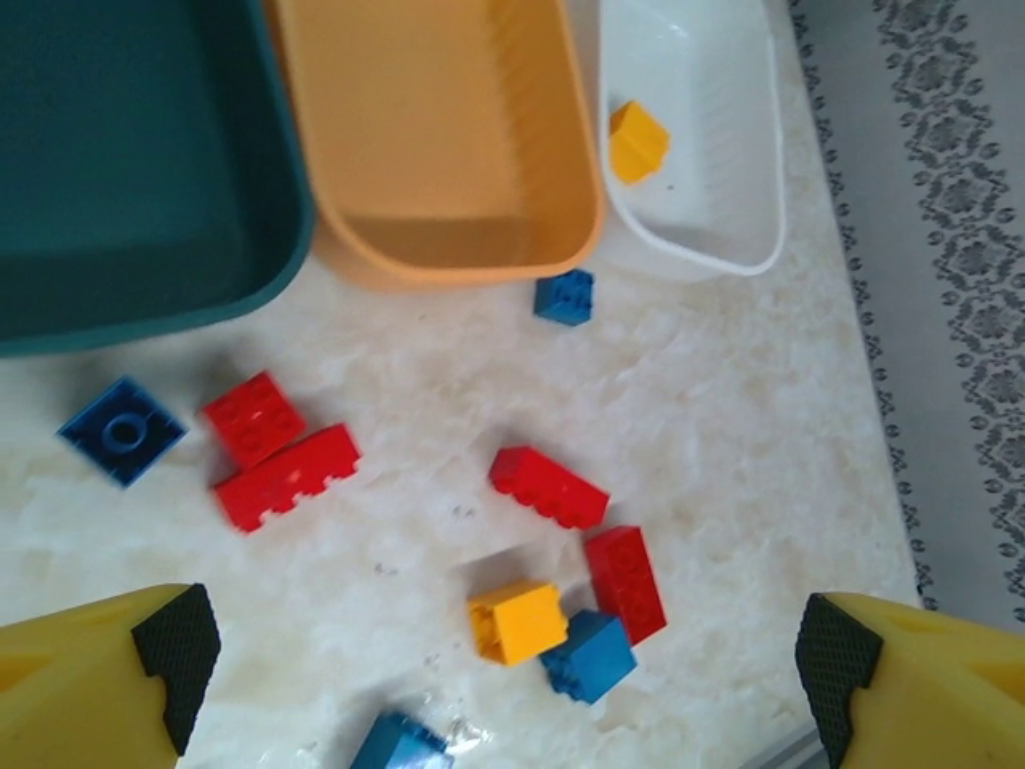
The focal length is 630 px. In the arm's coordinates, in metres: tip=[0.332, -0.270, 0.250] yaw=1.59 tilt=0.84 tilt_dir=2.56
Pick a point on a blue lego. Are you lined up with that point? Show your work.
Blue lego: pixel (122, 431)
Spot straight below the gripper: (231, 552)
Offset right in the picture ≈ -0.050 m
Offset up in the picture ≈ 0.047 m
Picture right, in the arm's axes = (cos(yaw), sin(yaw)) = (cos(1.59), sin(1.59)) = (-0.019, 1.000)
Picture up, in the arm's axes = (-sin(yaw), cos(yaw)) = (-1.000, -0.019)
Move = offset right · picture right + offset up · picture up = -0.050 · (-0.019, 1.000) + 0.047 · (-1.000, -0.019) = (-0.046, -0.051) m
New position = tip + move = (0.332, -0.270) + (-0.046, -0.051) = (0.286, -0.321) m
Distance to move = √((-0.046)² + (-0.051)²) = 0.069 m
Lined up (within 0.02 m)? 0.069 ≥ 0.02, so no
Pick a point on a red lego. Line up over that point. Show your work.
Red lego: pixel (617, 553)
Spot straight below the gripper: (231, 552)
Offset right in the picture ≈ 0.212 m
Offset up in the picture ≈ -0.004 m
Picture right, in the arm's axes = (cos(yaw), sin(yaw)) = (cos(1.59), sin(1.59)) = (-0.019, 1.000)
Picture up, in the arm's axes = (-sin(yaw), cos(yaw)) = (-1.000, -0.019)
Move = offset right · picture right + offset up · picture up = 0.212 · (-0.019, 1.000) + (-0.004) · (-1.000, -0.019) = (0.000, 0.212) m
New position = tip + move = (0.332, -0.270) + (0.000, 0.212) = (0.332, -0.058) m
Distance to move = √(0.000² + 0.212²) = 0.212 m
Already lined up (within 0.02 m)? 0.212 ≥ 0.02, so no
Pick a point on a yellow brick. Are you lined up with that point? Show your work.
Yellow brick: pixel (518, 620)
Spot straight below the gripper: (231, 552)
Offset right in the picture ≈ 0.134 m
Offset up in the picture ≈ -0.036 m
Picture right, in the arm's axes = (cos(yaw), sin(yaw)) = (cos(1.59), sin(1.59)) = (-0.019, 1.000)
Picture up, in the arm's axes = (-sin(yaw), cos(yaw)) = (-1.000, -0.019)
Move = offset right · picture right + offset up · picture up = 0.134 · (-0.019, 1.000) + (-0.036) · (-1.000, -0.019) = (0.033, 0.135) m
New position = tip + move = (0.332, -0.270) + (0.033, 0.135) = (0.365, -0.135) m
Distance to move = √(0.033² + 0.135²) = 0.139 m
Lined up (within 0.02 m)? 0.139 ≥ 0.02, so no
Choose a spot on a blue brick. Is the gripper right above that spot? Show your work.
Blue brick: pixel (561, 297)
Spot straight below the gripper: (231, 552)
Offset right in the picture ≈ 0.169 m
Offset up in the picture ≈ 0.148 m
Picture right, in the arm's axes = (cos(yaw), sin(yaw)) = (cos(1.59), sin(1.59)) = (-0.019, 1.000)
Picture up, in the arm's axes = (-sin(yaw), cos(yaw)) = (-1.000, -0.019)
Move = offset right · picture right + offset up · picture up = 0.169 · (-0.019, 1.000) + 0.148 · (-1.000, -0.019) = (-0.151, 0.166) m
New position = tip + move = (0.332, -0.270) + (-0.151, 0.166) = (0.181, -0.104) m
Distance to move = √((-0.151)² + 0.166²) = 0.224 m
Lined up (within 0.02 m)? 0.224 ≥ 0.02, so no
